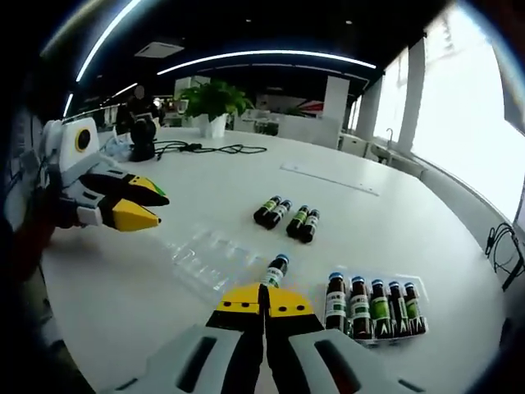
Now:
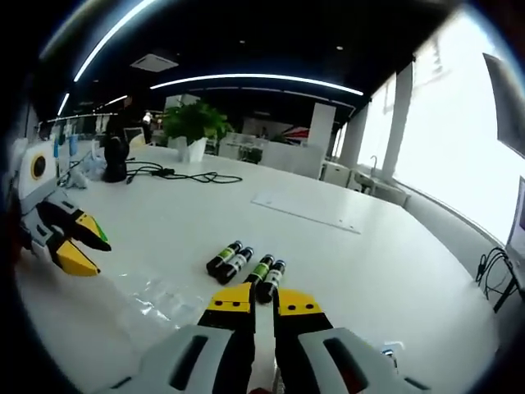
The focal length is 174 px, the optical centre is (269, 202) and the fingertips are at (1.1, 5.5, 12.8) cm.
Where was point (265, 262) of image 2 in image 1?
[303, 210]
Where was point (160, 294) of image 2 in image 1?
[214, 242]
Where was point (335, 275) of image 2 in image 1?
[360, 226]
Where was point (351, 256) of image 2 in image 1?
[372, 214]
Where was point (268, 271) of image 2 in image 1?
[307, 217]
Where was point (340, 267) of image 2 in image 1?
[364, 220]
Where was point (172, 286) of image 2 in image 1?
[224, 235]
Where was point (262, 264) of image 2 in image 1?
[301, 212]
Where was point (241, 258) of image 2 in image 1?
[283, 208]
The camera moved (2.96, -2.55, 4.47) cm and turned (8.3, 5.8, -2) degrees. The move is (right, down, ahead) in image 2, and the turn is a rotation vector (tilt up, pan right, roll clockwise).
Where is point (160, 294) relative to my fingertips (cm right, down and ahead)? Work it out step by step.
Match in image 1: (214, 242)
Lens distortion: too large to triangulate
Estimated depth: about 14.5 cm
Right of the camera: about -12.1 cm
Down from the camera: about 10.1 cm
Offset = (right, down, depth) - fingertips = (-12.1, 10.1, 14.5) - (1.1, 5.5, 12.8) = (-13.2, 4.6, 1.7) cm
Is that point where the fingertips would close? no
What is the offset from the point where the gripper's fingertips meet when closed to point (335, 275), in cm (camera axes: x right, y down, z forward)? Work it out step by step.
Match in image 1: (360, 226)
Lens distortion: too large to triangulate
Estimated depth: about 23.6 cm
Right of the camera: about 9.9 cm
Down from the camera: about 11.1 cm
Offset = (right, down, depth) - fingertips = (9.9, 11.1, 23.6) - (1.1, 5.5, 12.8) = (8.8, 5.6, 10.8) cm
Is that point where the fingertips would close? no
